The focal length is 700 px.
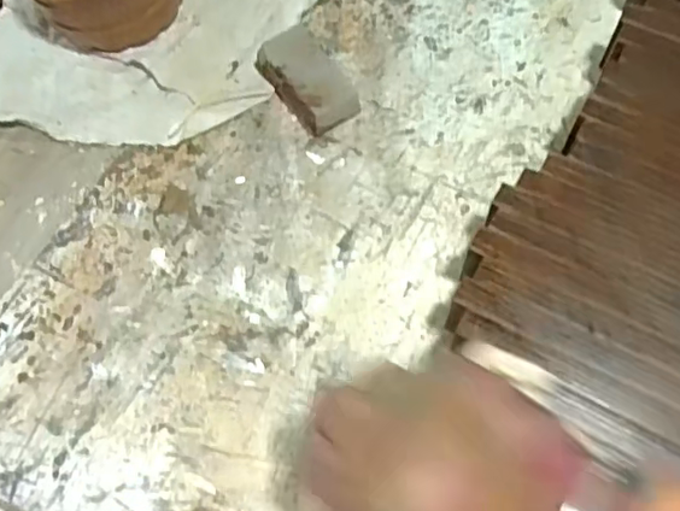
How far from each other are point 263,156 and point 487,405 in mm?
242

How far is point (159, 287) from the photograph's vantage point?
0.414 metres

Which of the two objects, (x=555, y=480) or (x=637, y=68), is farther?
(x=637, y=68)

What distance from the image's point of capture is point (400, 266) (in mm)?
415

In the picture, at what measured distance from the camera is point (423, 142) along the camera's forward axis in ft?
1.480

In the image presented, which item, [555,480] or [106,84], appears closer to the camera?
[555,480]

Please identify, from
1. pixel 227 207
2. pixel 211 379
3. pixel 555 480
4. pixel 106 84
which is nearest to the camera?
pixel 555 480

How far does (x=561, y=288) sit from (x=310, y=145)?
0.609ft

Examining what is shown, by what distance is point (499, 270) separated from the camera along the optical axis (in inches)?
14.24

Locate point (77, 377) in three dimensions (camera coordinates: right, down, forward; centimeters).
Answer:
(-14.7, 6.9, 39.2)

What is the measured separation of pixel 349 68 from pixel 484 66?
0.092m

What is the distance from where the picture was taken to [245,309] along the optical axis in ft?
1.332

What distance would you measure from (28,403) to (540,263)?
0.289 m

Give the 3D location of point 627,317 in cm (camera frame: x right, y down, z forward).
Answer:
(14.3, 3.1, 34.8)

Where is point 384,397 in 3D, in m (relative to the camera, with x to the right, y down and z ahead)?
(0.017, 0.056, 0.278)

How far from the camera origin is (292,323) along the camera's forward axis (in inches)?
15.80

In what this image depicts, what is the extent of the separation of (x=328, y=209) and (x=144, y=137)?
134 mm

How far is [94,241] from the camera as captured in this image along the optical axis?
428 mm

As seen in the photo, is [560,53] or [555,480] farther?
[560,53]

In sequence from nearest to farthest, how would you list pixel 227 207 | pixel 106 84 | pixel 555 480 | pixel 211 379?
pixel 555 480
pixel 211 379
pixel 227 207
pixel 106 84

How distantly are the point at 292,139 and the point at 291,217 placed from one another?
0.190 feet

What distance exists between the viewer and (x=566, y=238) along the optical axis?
14.50 inches

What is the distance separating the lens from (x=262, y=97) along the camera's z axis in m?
0.469
